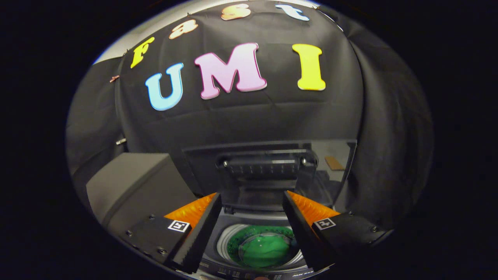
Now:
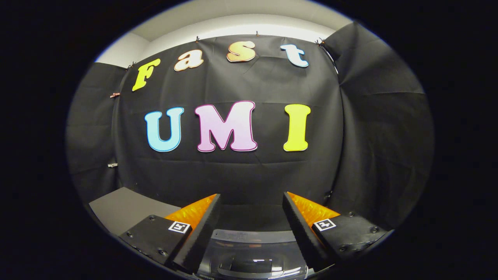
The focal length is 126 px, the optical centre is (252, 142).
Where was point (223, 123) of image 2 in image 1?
[225, 66]
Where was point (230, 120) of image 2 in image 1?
[233, 61]
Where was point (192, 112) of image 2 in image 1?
[192, 64]
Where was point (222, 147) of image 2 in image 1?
[227, 89]
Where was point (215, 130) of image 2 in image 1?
[218, 74]
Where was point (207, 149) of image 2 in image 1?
[211, 95]
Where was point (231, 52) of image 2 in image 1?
[225, 14]
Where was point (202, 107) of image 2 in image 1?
[202, 57]
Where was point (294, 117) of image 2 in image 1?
[304, 55]
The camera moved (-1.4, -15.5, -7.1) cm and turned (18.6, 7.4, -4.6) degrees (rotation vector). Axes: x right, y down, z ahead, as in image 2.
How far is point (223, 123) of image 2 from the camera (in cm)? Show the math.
Match in image 1: (225, 66)
Lens distortion: too large to triangulate
Depth by eye ≈ 70.2 cm
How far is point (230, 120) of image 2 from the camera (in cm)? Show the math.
Match in image 1: (233, 61)
Lens distortion: too large to triangulate
Depth by eye ≈ 70.2 cm
